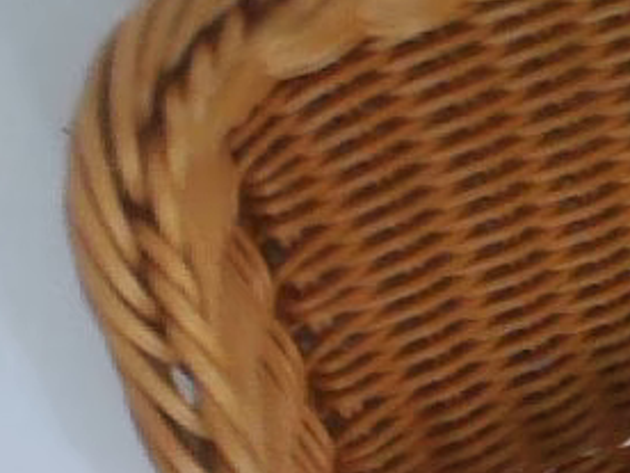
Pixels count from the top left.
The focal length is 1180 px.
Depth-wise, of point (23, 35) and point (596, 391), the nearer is point (23, 35).
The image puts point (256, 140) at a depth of 9 inches.
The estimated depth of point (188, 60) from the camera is 6 inches.
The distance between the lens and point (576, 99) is 10 inches.
